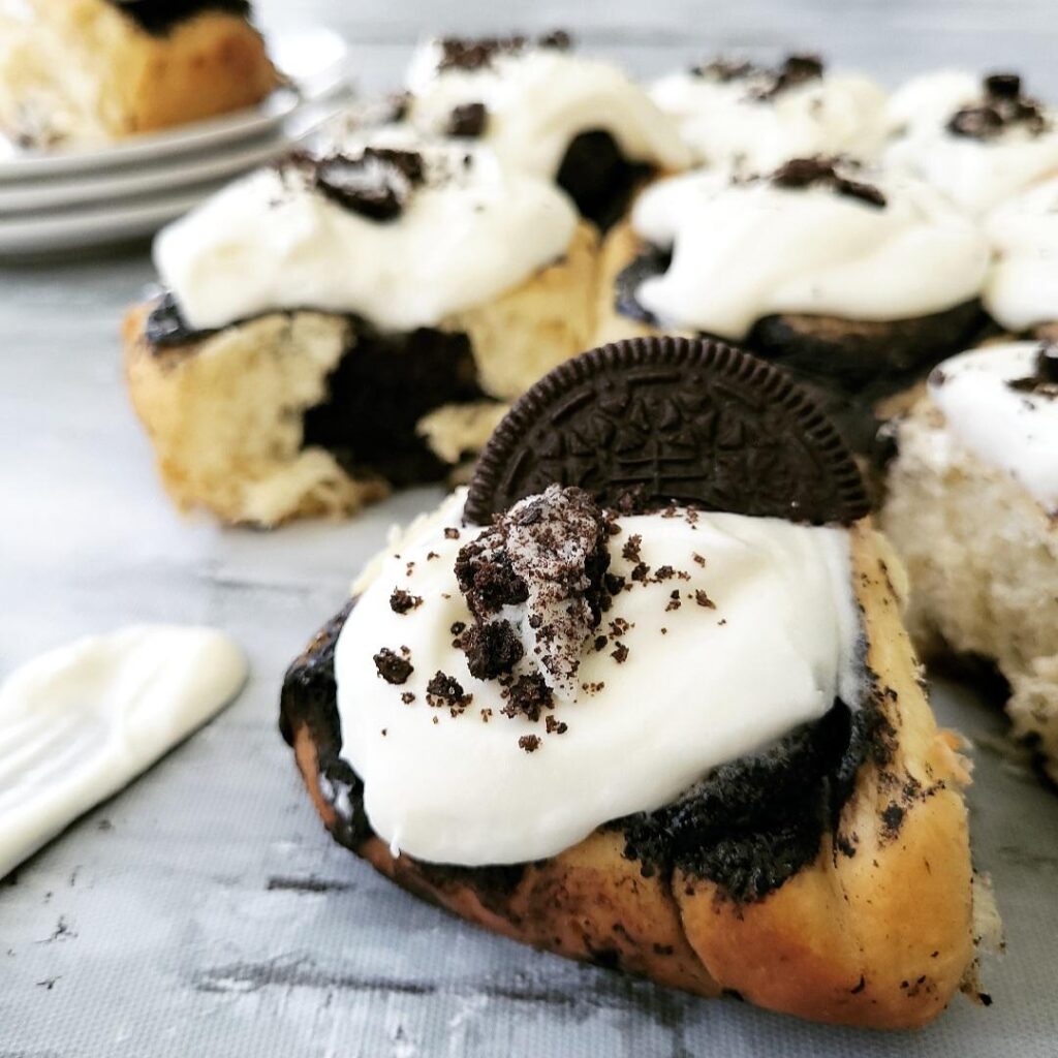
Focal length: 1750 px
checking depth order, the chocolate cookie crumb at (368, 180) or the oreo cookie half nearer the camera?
The oreo cookie half.
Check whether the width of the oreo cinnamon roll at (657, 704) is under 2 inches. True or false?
False.
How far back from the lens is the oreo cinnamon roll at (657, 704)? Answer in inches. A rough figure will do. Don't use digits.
Seven inches.
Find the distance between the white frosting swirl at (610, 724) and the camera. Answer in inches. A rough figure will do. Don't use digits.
Seven inches.
